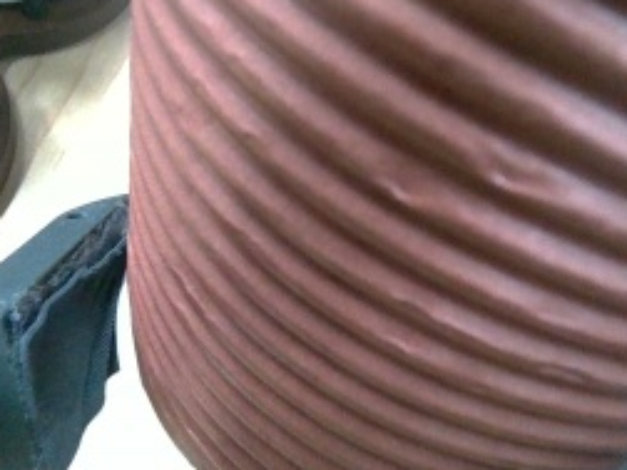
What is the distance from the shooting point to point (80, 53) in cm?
20.2

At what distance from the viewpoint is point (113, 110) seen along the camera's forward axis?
0.195 metres

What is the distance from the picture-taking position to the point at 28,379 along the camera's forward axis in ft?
0.215

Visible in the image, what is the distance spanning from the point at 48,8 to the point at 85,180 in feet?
0.214

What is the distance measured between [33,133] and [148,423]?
10.5 cm

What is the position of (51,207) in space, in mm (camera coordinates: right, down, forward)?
(-85, -9, 175)

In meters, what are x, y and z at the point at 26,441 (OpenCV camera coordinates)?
(-0.036, 0.026, 0.068)

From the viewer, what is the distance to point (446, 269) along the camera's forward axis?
0.040 meters

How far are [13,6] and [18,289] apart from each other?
6.41 inches

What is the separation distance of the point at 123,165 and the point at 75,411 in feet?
0.414

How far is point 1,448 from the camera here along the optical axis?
68 millimetres

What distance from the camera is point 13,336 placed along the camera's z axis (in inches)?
2.48

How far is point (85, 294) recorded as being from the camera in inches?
2.94

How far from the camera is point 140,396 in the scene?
16.0 cm

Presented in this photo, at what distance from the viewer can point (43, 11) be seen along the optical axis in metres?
0.188

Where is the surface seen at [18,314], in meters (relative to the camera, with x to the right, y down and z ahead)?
(-0.034, 0.009, 0.063)

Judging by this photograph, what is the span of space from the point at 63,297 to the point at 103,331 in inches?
0.50
